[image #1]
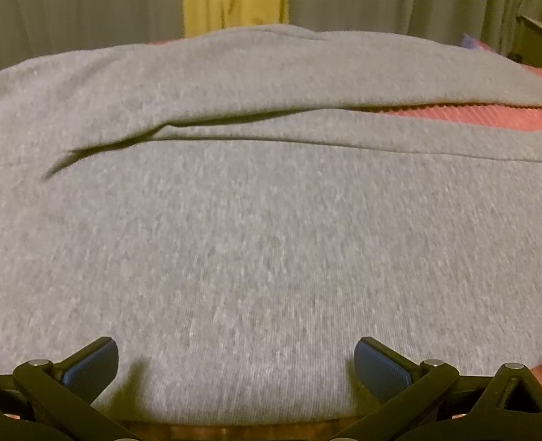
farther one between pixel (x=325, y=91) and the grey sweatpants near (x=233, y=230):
pixel (x=325, y=91)
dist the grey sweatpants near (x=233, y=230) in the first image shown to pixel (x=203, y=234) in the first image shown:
1.9 cm
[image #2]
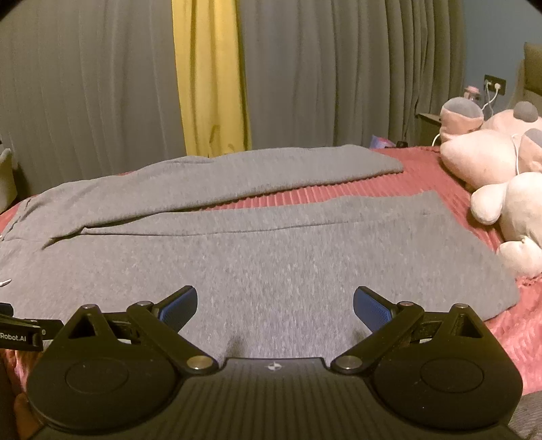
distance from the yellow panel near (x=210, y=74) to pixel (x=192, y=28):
27.2 cm
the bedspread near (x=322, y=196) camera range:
40.9 cm
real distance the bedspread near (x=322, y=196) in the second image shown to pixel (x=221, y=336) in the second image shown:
27.7 cm
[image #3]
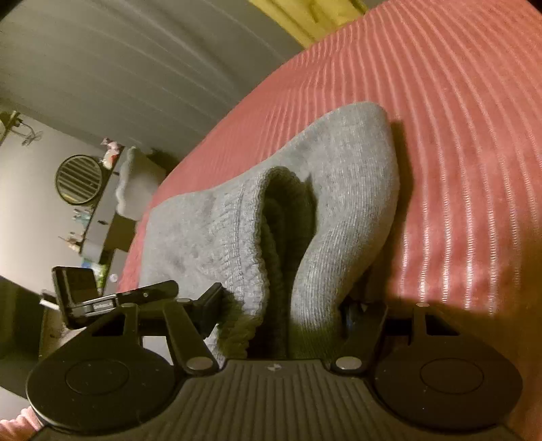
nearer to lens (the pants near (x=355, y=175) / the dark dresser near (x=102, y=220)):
the pants
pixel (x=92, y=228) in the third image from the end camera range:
22.6 cm
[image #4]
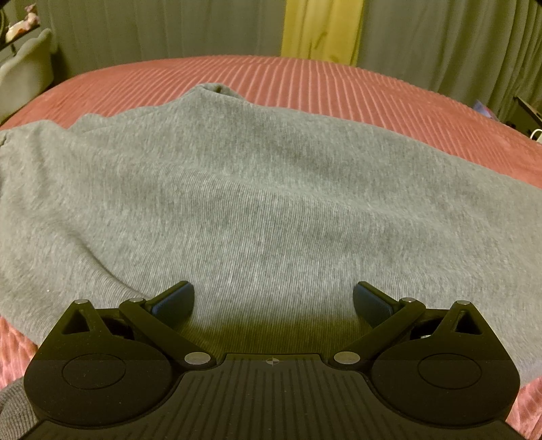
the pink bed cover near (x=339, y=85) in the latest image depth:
34.4 cm
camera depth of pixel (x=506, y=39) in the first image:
108.2 cm
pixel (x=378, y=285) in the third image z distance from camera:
14.7 cm
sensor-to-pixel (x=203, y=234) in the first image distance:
23.1 cm
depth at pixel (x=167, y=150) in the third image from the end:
114.9 cm
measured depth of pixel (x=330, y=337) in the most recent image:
12.9 cm
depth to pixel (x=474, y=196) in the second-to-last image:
11.6 cm
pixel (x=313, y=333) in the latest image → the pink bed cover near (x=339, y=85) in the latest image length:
36.0 cm
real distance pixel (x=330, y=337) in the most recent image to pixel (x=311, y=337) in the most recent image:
1.1 cm
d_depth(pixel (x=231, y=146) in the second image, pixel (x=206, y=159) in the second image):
65.4 cm
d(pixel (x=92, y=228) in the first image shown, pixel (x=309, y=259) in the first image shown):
14.3 cm
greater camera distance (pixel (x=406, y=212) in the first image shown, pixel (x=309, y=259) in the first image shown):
pixel (x=406, y=212) in the first image shown
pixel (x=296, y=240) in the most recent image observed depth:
16.0 cm
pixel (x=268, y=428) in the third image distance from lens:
3.8 cm
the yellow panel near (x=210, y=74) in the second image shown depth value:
98.1 cm
